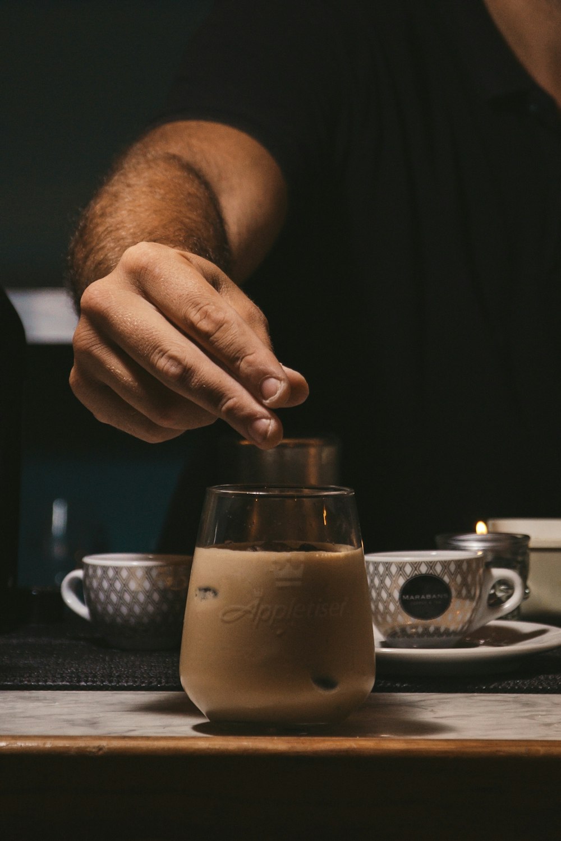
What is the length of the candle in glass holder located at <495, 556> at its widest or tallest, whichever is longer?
Maybe 6.8 centimeters.
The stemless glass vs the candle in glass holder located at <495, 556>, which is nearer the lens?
The closer one is the stemless glass.
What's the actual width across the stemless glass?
8.2 centimeters or so.
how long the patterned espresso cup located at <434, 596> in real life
My estimate is 8.8 centimeters.
